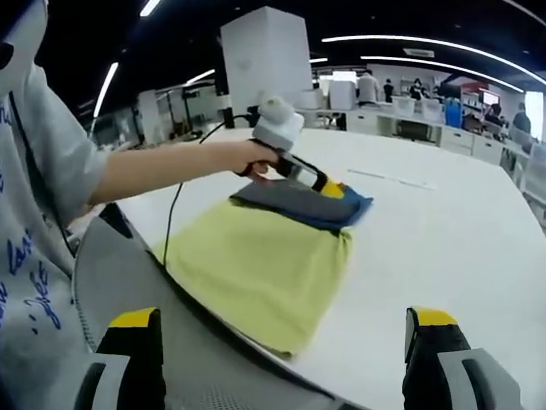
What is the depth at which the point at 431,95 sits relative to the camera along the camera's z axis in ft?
14.116

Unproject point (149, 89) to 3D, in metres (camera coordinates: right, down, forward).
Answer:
(-3.765, -3.557, 4.929)

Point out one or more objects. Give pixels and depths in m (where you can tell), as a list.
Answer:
- white table [448, 277]: 0.239 m
- person [17, 227]
- garment [267, 253]: 0.364 m

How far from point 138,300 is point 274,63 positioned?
10.499 ft

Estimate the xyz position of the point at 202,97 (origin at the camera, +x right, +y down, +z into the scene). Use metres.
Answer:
(-2.210, -3.366, 5.742)

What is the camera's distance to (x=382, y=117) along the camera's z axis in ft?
7.388

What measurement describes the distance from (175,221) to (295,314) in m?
0.402

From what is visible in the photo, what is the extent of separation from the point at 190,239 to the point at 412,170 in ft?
2.314

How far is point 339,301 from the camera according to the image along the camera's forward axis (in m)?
0.259

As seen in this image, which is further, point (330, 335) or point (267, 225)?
point (267, 225)

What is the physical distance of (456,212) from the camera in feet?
1.229

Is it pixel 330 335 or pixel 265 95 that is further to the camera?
pixel 265 95

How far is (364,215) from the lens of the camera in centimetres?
42.6

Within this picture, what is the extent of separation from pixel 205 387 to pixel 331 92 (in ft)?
9.361

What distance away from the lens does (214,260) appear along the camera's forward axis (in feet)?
1.192

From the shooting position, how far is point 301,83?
3.105 meters

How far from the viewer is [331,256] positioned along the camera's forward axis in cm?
33.5

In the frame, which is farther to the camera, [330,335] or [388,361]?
[330,335]
